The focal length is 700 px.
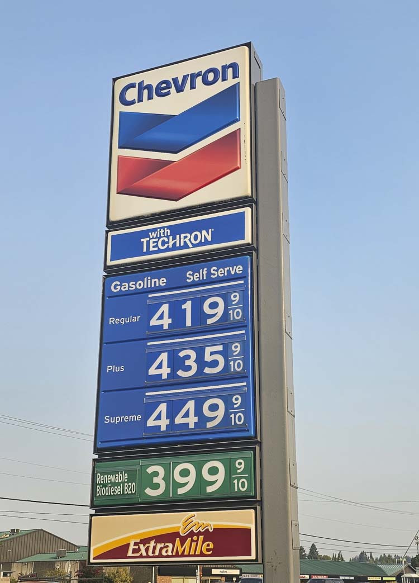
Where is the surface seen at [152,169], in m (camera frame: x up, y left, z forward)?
(2.42, 1.14, 13.88)

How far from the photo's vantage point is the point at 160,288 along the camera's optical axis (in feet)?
41.5

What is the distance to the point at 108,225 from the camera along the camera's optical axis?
541 inches

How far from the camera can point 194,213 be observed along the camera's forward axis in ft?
42.9

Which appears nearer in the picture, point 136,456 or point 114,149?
point 136,456

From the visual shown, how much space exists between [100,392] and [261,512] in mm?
3522

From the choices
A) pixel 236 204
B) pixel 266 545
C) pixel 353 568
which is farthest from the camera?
pixel 353 568

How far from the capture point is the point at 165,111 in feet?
46.5

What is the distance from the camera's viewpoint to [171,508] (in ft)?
36.7

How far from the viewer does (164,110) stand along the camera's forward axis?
559 inches

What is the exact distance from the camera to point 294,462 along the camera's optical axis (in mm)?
11055

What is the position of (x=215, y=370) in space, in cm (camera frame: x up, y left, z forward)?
(-132, -10, 1159)

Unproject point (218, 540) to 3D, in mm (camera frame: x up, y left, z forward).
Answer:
(-3804, -132, 10656)

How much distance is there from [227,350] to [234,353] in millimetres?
147

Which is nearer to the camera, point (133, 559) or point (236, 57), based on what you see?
point (133, 559)

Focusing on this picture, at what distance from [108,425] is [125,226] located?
3917mm

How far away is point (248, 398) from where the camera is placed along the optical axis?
11.2 metres

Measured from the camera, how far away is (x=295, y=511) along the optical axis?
1083 centimetres

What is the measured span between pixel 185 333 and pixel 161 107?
503cm

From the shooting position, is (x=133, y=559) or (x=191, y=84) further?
(x=191, y=84)

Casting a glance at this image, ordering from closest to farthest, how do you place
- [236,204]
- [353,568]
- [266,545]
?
[266,545] → [236,204] → [353,568]

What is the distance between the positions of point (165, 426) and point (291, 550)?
2786mm

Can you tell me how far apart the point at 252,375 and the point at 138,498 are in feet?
8.97
